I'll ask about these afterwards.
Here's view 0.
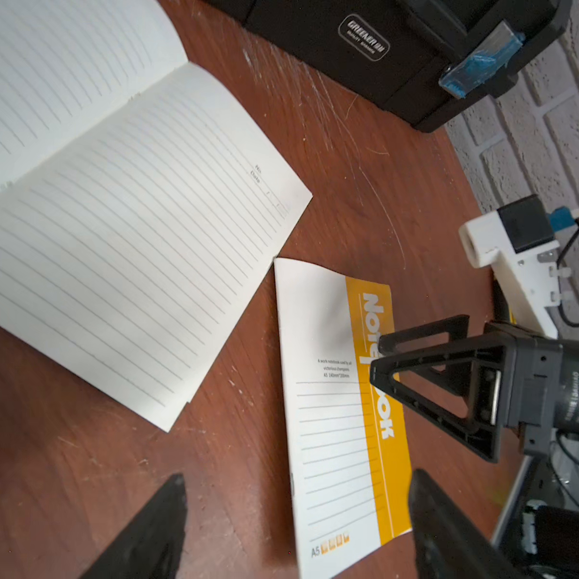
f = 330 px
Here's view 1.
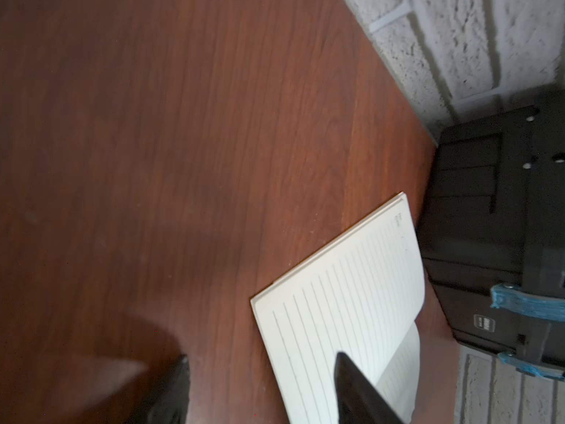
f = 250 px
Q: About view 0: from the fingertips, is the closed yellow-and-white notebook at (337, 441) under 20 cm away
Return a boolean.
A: True
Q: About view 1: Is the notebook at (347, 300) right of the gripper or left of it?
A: Right
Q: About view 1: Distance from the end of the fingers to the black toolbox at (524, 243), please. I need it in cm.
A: 26.1 cm
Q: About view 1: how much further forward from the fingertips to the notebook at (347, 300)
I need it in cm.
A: 7.5 cm
